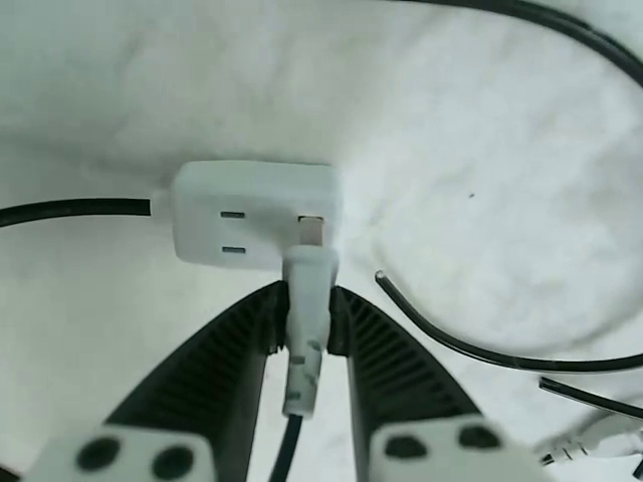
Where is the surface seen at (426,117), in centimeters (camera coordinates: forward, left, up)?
(12.1, -2.9, 3.1)

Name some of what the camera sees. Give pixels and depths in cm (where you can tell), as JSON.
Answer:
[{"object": "outlet socket", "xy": [251, 216]}, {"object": "white plug", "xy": [306, 331], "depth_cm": 12.2}]

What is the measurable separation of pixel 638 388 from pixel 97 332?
8.00 inches

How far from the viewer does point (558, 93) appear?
0.379 ft

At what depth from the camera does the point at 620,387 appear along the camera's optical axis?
0.552 ft

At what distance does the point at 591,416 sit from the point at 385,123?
14.6cm

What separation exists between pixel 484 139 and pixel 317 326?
0.068m

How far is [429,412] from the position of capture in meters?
0.088

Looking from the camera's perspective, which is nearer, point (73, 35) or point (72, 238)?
point (73, 35)

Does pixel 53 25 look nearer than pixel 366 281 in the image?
Yes

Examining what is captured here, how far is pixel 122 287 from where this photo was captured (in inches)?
6.31

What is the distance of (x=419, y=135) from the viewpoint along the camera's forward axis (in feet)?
0.406

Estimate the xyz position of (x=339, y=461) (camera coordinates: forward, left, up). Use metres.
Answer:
(0.214, -0.011, -0.106)

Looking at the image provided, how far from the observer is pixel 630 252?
13.8 centimetres

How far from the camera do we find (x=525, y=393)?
175 millimetres

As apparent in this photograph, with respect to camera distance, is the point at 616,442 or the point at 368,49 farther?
the point at 616,442

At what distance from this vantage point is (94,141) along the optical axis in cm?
13.0
